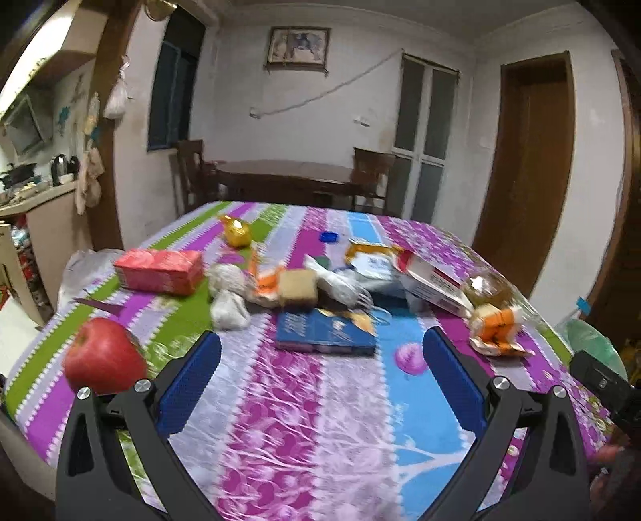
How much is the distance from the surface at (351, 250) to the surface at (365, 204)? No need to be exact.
It's about 217cm.
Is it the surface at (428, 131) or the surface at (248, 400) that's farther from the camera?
The surface at (428, 131), by depth.
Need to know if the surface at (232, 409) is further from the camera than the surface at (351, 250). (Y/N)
N
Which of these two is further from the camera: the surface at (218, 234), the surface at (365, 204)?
The surface at (365, 204), I'd say.
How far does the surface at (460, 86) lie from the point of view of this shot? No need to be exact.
185cm, roughly.
